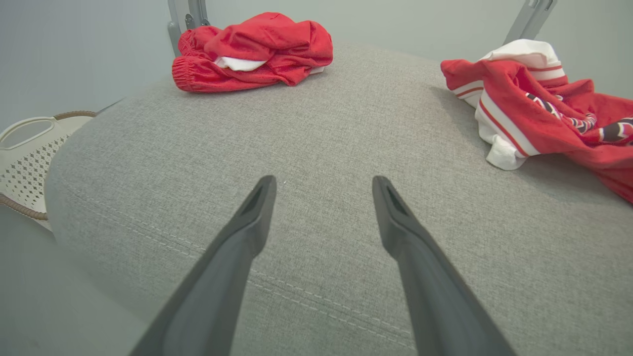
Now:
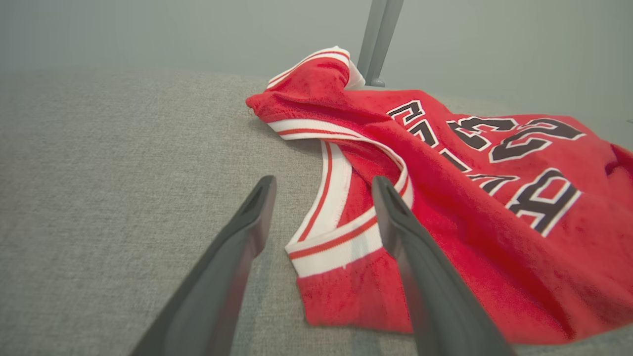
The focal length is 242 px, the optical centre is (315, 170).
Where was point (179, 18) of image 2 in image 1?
[361, 19]
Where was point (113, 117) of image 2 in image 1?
[364, 54]
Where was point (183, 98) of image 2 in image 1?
[393, 54]
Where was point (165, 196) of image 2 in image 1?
[403, 82]
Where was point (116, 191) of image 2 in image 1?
[382, 76]
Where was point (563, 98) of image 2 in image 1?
out of view
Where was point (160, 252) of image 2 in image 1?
[409, 96]
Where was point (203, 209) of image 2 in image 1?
[422, 90]
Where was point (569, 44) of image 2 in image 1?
out of view
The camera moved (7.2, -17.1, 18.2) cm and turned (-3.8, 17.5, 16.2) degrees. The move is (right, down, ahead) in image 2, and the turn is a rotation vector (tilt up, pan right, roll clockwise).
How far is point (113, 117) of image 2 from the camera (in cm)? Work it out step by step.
Same point in image 1: (364, 54)
Lens distortion: too large to triangulate
Estimated depth ≈ 19.7 cm
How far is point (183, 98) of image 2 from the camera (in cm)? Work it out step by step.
Same point in image 1: (393, 54)
Lens distortion: small
Corrected for the turn = (393, 54) rotated by (3.8, -17.5, -16.2) degrees = (281, 30)
Disparity in x = 281 - 183 = 98 px
Pixels from centre = 281 - 315 = -34 px
Depth = (focal length · move right - pixels from centre · move ahead) / disparity = (242 · 7.2 - (-34) · 18.2) / 98 = (1742.4 - (-618.8)) / 98 = 2361.2 / 98 = 24.1 cm
